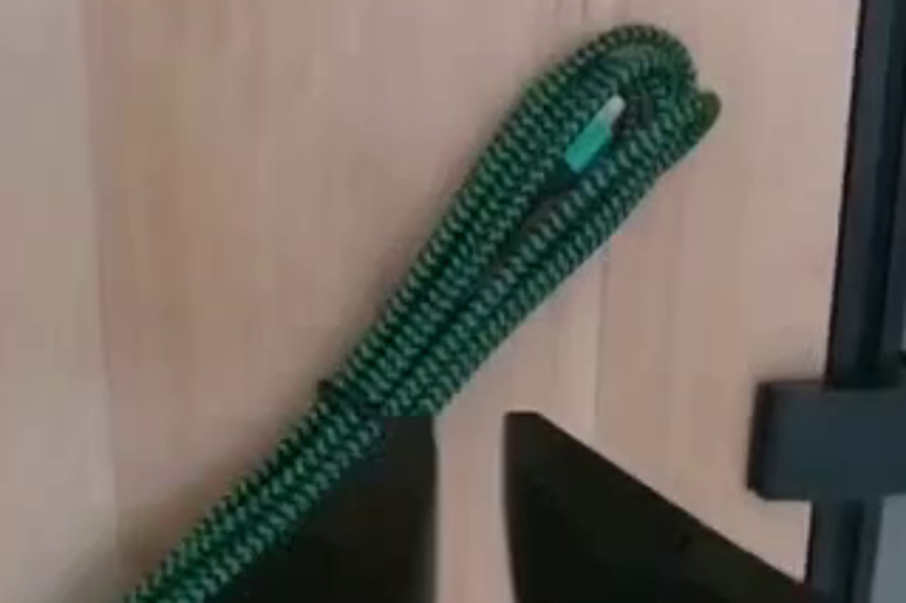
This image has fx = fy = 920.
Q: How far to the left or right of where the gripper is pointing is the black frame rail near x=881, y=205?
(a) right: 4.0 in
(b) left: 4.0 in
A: (a)
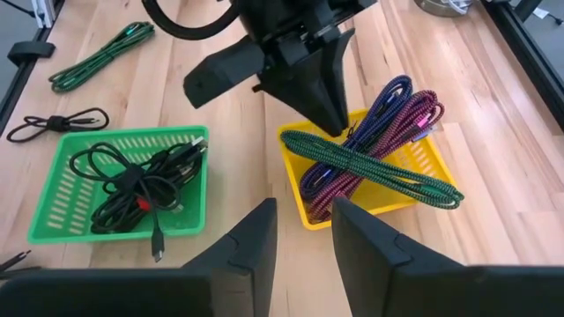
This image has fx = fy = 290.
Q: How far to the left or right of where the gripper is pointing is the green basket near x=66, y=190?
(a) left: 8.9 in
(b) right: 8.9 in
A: (a)
